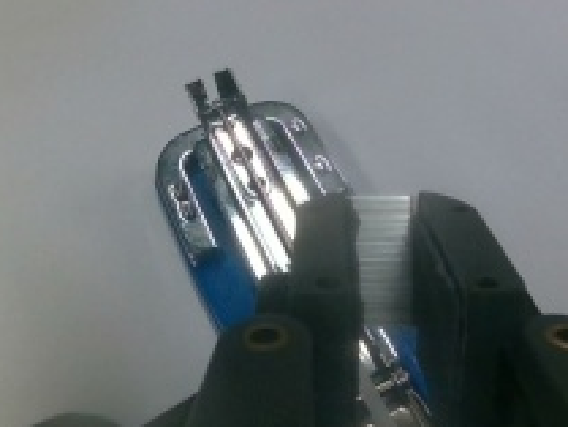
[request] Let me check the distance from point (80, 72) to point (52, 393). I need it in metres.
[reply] 0.128 m
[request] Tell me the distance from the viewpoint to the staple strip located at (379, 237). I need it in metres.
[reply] 0.098 m
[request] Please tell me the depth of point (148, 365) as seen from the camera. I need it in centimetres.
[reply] 17.8 cm
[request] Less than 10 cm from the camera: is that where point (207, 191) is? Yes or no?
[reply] No
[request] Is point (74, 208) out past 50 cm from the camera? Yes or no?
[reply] No
